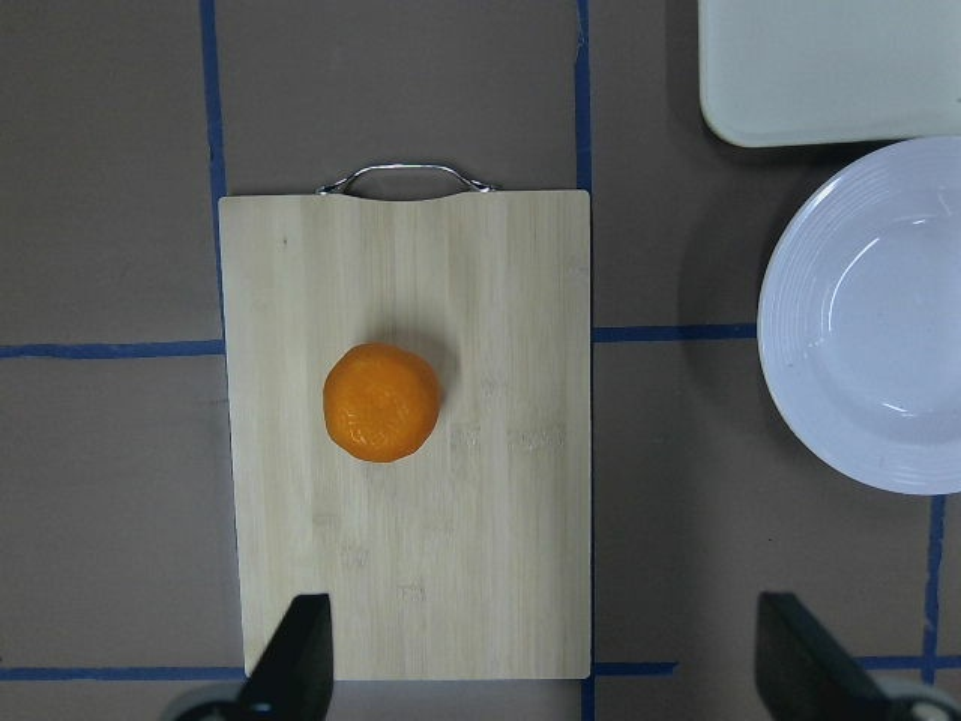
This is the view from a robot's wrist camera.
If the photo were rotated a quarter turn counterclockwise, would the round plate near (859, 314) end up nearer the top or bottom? top
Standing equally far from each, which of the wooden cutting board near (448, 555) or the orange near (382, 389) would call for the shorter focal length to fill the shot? the wooden cutting board
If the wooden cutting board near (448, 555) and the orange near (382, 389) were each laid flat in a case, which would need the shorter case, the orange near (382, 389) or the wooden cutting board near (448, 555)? the orange
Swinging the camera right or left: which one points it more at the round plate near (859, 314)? right
